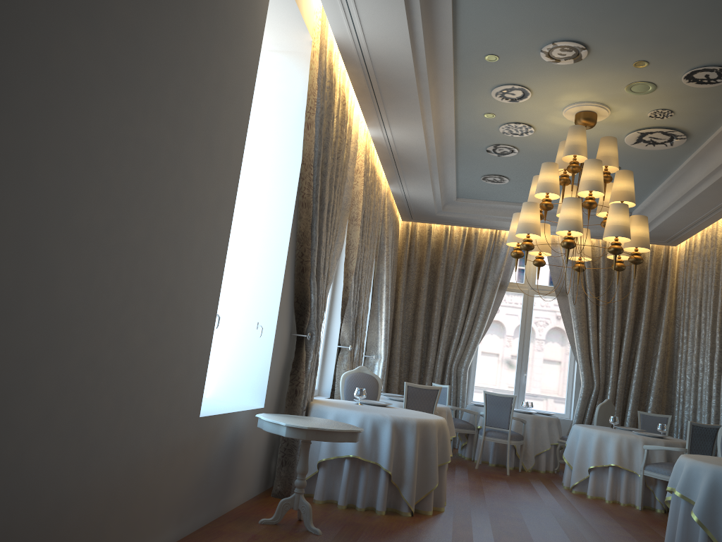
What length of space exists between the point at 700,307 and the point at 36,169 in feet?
33.4

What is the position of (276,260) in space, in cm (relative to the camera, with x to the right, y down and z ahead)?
(-76, -10, 560)

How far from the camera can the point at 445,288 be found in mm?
11909

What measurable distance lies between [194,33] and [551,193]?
4.41m

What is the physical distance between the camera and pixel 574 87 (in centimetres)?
641

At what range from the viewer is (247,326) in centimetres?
554

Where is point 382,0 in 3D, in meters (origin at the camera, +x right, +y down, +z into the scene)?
(0.17, -2.12, 4.90)

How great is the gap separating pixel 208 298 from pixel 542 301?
50.6 feet

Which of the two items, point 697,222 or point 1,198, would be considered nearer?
point 1,198

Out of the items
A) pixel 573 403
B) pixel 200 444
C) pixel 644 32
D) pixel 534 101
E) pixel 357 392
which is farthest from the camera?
pixel 573 403

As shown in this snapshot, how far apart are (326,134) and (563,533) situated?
423 cm

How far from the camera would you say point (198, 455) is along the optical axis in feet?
13.5

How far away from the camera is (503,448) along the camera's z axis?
962 centimetres

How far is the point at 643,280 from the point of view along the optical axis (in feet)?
37.3

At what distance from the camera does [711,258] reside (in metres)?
9.74

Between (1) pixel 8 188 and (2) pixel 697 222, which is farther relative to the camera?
(2) pixel 697 222

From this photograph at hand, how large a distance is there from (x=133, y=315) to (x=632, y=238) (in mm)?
5111

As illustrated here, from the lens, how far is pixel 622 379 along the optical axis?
10.9 m

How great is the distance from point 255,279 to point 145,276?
2.41 metres

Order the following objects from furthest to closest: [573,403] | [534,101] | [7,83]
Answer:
[573,403] → [534,101] → [7,83]

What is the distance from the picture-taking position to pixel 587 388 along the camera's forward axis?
10.9 metres

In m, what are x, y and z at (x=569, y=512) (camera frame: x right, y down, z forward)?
(2.20, 2.55, 6.60)

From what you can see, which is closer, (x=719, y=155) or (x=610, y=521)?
(x=610, y=521)
